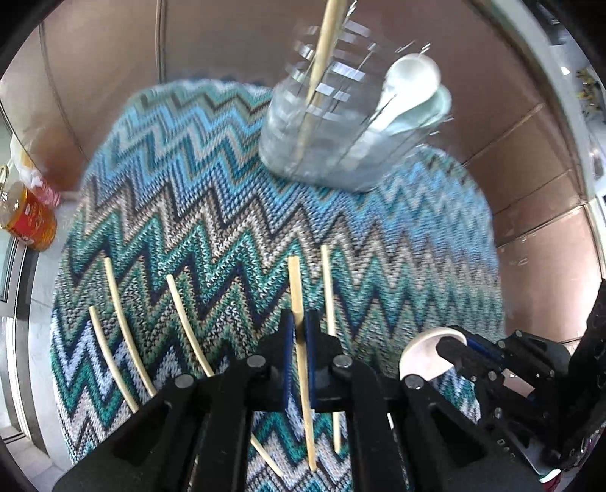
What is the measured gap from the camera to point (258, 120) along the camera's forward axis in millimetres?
235

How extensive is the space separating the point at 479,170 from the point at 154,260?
58.0cm

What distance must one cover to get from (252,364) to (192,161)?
7.66 inches

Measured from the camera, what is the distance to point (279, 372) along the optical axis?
7.6cm

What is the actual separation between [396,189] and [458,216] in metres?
0.125

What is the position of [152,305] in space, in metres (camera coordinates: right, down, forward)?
(-0.114, 0.039, 0.151)

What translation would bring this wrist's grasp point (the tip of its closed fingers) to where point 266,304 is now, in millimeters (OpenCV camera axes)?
(-27, 5, 49)

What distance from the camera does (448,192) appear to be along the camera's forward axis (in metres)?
0.298

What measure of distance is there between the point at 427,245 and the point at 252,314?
217 mm

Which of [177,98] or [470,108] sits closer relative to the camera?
[177,98]

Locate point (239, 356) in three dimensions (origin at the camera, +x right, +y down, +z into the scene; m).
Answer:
(-0.046, 0.077, 0.161)

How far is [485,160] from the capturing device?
336 mm

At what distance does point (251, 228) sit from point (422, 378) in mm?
168

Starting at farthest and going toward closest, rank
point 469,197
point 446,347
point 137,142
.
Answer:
point 469,197 > point 137,142 > point 446,347

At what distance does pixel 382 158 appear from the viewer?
0.608 ft

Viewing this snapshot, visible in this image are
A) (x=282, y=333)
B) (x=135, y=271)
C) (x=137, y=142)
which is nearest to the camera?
(x=282, y=333)

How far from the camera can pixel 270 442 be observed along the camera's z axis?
0.469 feet

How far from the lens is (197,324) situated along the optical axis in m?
0.159

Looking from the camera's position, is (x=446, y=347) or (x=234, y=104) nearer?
(x=446, y=347)

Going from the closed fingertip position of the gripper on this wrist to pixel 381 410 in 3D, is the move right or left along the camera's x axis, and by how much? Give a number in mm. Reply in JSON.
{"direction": "right", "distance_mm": 25}

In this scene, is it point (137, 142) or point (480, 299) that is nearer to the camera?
point (137, 142)

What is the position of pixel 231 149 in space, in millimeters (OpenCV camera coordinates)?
(-70, -107, 212)

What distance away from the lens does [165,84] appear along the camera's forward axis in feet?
0.707

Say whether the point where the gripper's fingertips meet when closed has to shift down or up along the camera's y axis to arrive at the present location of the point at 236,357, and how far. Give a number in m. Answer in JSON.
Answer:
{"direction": "down", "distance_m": 0.043}

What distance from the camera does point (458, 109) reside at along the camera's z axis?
250 mm

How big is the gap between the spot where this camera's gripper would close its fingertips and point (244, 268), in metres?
0.073

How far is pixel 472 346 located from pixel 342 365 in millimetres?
112
